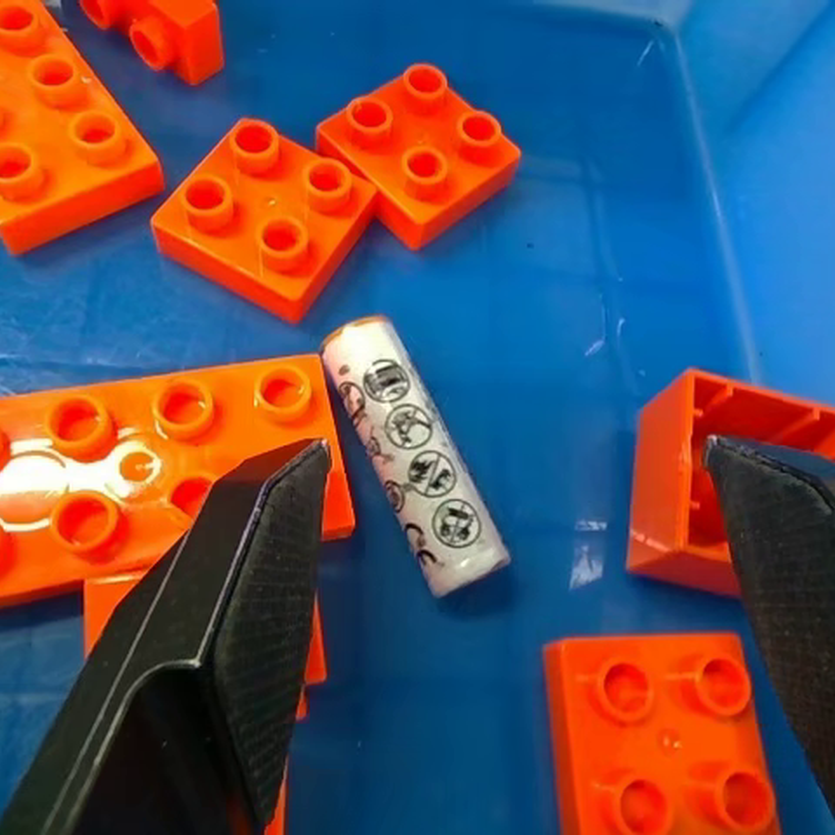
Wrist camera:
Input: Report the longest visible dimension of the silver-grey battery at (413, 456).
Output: 2 inches
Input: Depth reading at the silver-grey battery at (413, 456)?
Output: 5 inches
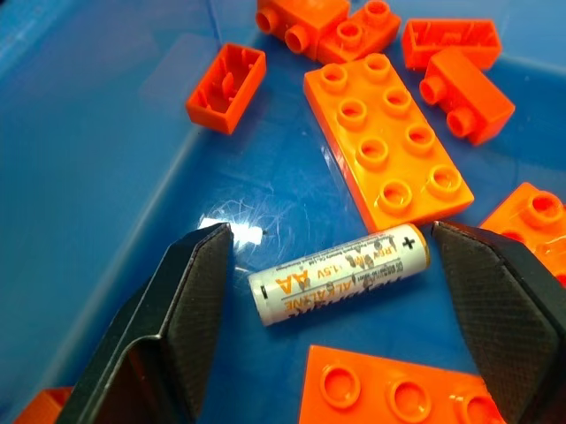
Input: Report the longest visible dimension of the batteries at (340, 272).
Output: 2 inches
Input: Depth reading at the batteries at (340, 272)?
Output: 4 inches
